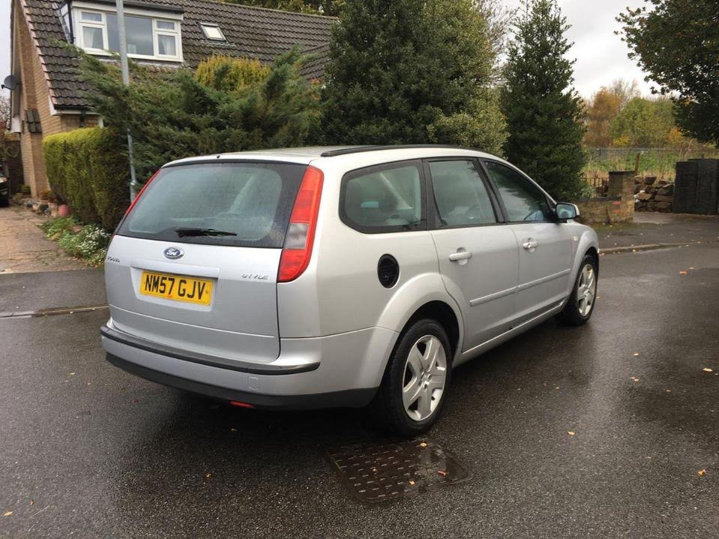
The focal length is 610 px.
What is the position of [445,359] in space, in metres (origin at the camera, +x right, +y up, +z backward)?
(0.53, -0.55, -3.77)

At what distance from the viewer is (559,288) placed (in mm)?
5281

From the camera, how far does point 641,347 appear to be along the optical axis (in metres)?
5.30

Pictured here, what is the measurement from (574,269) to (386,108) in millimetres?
5389

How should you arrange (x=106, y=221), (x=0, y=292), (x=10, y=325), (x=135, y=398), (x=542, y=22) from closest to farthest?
(x=135, y=398) < (x=10, y=325) < (x=0, y=292) < (x=106, y=221) < (x=542, y=22)

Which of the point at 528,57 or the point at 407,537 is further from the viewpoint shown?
the point at 528,57

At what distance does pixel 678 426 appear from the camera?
12.2 feet

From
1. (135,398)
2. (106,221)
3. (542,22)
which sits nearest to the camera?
(135,398)

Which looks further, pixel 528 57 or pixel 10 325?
pixel 528 57

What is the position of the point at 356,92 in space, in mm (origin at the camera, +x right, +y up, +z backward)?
(-47, 2824, -9719)

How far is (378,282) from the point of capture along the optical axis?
324 cm

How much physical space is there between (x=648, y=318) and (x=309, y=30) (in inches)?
760

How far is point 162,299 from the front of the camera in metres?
3.33

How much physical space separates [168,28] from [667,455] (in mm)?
18570

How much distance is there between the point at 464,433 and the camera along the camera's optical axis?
369 centimetres

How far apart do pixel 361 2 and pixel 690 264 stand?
6668 mm

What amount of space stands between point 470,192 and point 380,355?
160cm

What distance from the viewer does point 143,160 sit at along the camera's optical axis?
8.69m

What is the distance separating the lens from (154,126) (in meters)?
8.53

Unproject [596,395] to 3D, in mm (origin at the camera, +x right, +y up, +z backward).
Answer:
(1638, -873, -4230)

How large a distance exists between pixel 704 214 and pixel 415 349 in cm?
1632

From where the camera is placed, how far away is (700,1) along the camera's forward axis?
48.9 ft

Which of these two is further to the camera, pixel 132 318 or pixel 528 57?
pixel 528 57
